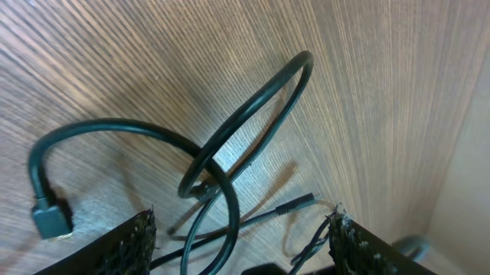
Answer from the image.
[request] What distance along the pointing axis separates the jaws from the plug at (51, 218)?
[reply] Approx. 0.031 m.
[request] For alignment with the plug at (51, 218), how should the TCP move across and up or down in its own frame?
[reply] Left by 0.106 m / down by 0.027 m.
